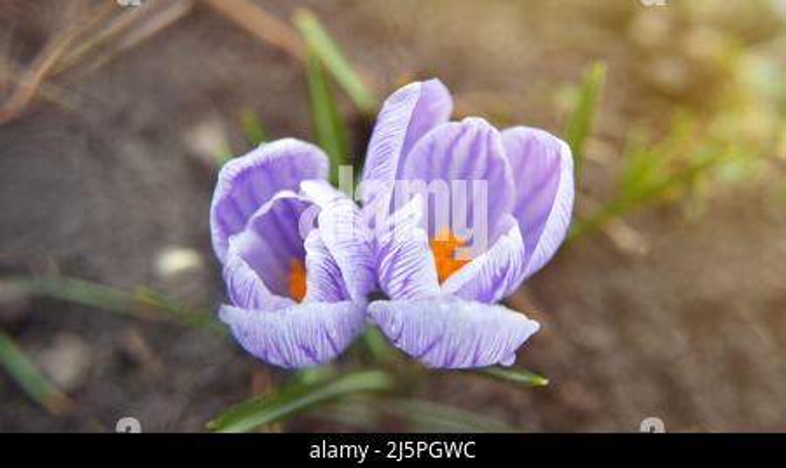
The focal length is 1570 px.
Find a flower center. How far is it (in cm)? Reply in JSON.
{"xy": [446, 254], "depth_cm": 33.0}
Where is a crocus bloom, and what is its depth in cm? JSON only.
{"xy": [427, 248], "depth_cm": 30.2}
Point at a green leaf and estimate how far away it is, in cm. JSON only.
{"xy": [117, 299], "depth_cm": 39.0}
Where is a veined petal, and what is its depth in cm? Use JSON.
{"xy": [453, 330], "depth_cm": 29.6}
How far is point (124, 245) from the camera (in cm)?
39.6
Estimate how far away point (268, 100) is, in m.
0.42
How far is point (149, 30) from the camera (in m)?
0.41
